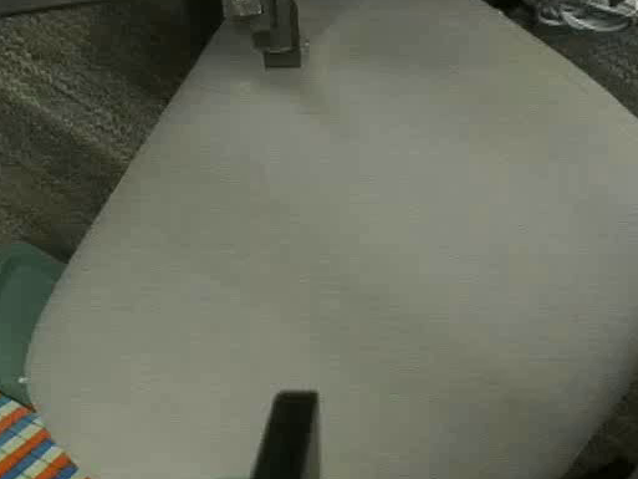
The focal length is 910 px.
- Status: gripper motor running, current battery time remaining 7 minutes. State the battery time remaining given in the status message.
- The battery time remaining is 7 minutes.
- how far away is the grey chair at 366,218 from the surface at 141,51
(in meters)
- 0.769 metres.
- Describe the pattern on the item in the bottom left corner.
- It has colourful stripes in orange, blue and cream.
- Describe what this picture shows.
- A wide, light grey surface with rounded corners, which looks like a padded seat, fills most of the view above a dark carpet, with dark gripper parts at the top and bottom and a few items around the edges.
